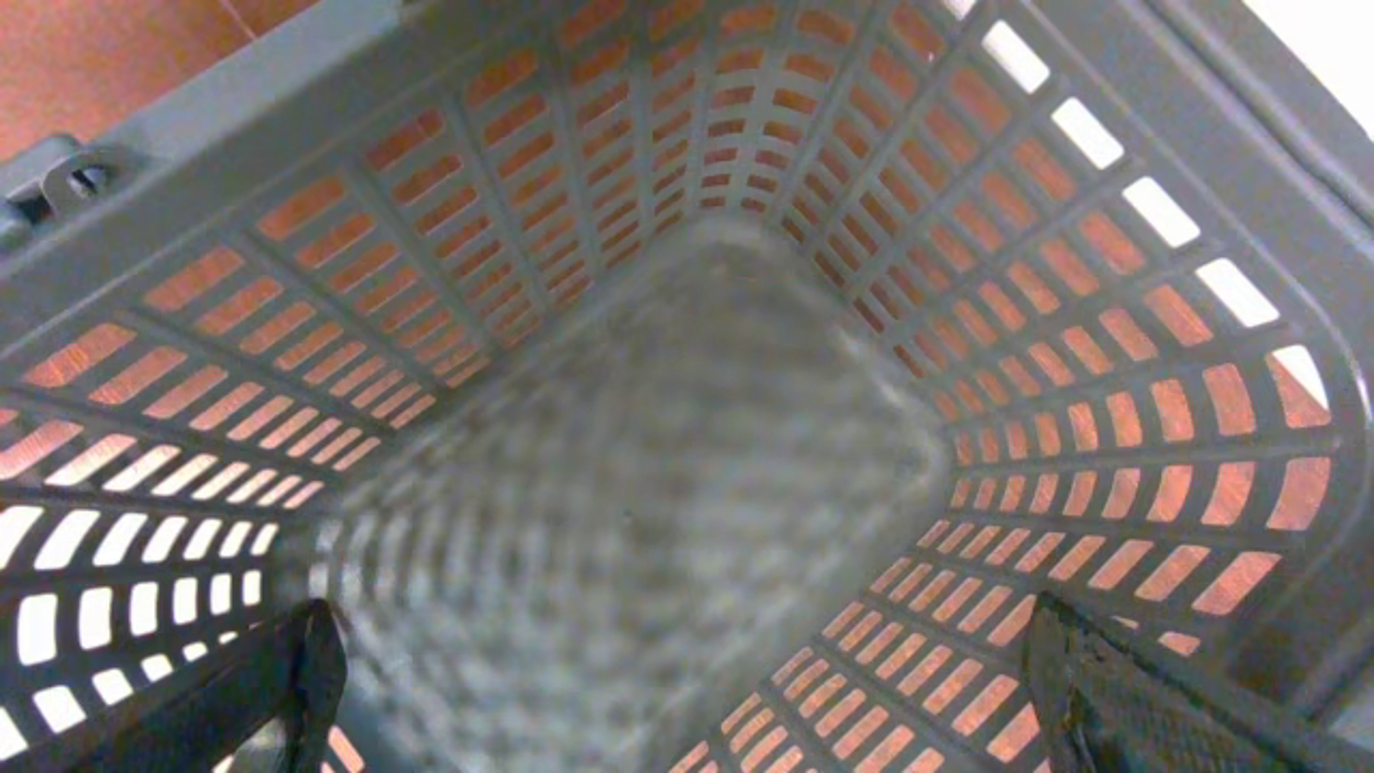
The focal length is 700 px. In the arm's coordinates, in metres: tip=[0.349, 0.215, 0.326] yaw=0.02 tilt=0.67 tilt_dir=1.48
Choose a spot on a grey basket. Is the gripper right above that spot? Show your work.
Grey basket: at (642, 430)
Going straight down, the gripper lands at: (639, 560)
Gap right in the picture ≈ -0.001 m
Gap up in the picture ≈ 0.074 m
Picture right, in the arm's axes = (cos(yaw), sin(yaw)) = (cos(0.02), sin(0.02)) = (1.000, 0.020)
Picture up, in the arm's axes = (-sin(yaw), cos(yaw)) = (-0.020, 1.000)
Move = gap right * picture right + gap up * picture up = -0.001 * (1.000, 0.020) + 0.074 * (-0.020, 1.000) = (-0.002, 0.074) m
Target = tip + move = (0.349, 0.215) + (-0.002, 0.074) = (0.347, 0.289) m
Distance to move = sqrt((-0.002)^2 + 0.074^2) = 0.074 m
Lined up (within 0.02 m)? 0.074 >= 0.02, so no
